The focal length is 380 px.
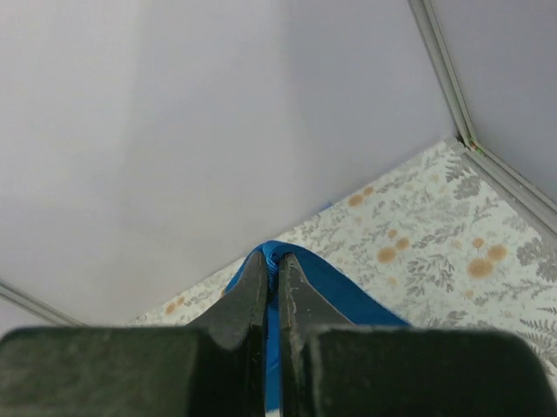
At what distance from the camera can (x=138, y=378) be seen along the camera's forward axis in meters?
0.030

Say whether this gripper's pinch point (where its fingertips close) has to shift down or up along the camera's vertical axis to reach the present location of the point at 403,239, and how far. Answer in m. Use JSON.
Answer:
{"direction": "down", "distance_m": 0.045}

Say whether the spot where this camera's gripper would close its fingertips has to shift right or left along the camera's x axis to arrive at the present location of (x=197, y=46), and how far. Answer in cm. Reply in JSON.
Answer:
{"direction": "left", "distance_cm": 15.2}

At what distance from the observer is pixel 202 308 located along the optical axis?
39.55 inches

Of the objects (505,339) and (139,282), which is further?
(139,282)

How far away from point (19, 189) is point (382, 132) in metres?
0.835

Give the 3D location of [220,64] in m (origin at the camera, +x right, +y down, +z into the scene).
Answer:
(-0.115, -0.284, 0.744)

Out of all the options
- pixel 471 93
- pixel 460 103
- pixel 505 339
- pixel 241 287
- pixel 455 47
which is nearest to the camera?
pixel 505 339

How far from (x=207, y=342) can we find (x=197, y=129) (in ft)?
2.691

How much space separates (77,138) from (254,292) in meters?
0.822

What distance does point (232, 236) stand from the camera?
1.007 meters

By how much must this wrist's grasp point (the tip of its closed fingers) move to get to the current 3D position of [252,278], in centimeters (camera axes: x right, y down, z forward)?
(-0.6, 0.0, -3.9)

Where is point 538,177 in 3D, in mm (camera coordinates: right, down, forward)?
(467, -55, 674)

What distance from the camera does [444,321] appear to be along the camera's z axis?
62.5 centimetres

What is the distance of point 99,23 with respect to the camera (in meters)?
0.669

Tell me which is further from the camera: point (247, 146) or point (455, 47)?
point (247, 146)

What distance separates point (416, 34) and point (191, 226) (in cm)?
67.3

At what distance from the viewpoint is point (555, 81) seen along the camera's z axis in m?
0.491

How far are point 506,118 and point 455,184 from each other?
171mm

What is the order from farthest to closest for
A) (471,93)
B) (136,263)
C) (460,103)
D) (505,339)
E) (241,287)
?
1. (136,263)
2. (460,103)
3. (471,93)
4. (241,287)
5. (505,339)

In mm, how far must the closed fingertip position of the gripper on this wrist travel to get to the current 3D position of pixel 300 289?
50

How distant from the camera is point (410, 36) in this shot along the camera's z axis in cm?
76.4

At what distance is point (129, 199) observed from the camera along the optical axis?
89.1 centimetres

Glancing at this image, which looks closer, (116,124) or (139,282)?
(116,124)

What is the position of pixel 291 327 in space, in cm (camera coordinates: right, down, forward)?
(0.3, 2.4, 7.4)

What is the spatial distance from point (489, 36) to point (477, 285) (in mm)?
400

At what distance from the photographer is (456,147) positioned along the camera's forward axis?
0.868 meters
